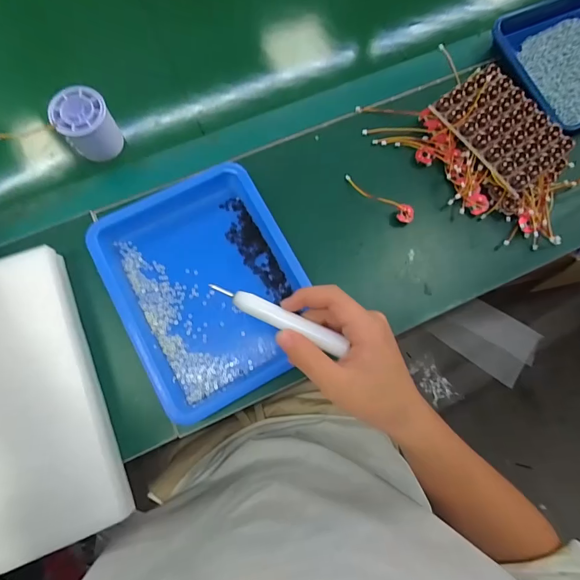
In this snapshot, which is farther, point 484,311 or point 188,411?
point 484,311

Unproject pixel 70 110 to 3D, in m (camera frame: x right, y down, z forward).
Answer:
(-0.224, -0.183, 0.360)

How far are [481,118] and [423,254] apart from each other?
15.9cm

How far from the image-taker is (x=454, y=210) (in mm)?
396

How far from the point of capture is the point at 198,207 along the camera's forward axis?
380mm

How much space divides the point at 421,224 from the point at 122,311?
0.325 m

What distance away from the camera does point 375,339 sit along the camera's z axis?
246mm

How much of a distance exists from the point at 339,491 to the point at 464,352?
1002 millimetres

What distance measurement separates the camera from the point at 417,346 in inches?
44.04

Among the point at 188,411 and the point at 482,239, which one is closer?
the point at 188,411

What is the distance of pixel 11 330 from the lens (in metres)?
0.305

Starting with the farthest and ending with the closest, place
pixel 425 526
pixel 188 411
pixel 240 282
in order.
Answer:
pixel 240 282 > pixel 188 411 > pixel 425 526

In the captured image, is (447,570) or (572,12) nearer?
(447,570)

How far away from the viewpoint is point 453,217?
39.7 cm

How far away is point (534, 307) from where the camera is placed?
4.181 ft

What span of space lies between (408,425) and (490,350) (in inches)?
40.30

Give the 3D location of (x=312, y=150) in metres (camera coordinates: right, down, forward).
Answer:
(0.026, -0.161, 0.407)

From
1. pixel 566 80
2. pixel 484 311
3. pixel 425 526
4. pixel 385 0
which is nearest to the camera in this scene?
pixel 425 526

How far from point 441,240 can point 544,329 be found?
114.5 cm

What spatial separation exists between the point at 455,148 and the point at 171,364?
0.381m

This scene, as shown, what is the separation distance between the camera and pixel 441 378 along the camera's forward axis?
1.071 meters

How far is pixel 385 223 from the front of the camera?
1.281 feet

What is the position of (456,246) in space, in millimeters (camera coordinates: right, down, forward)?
(185, -48, 393)
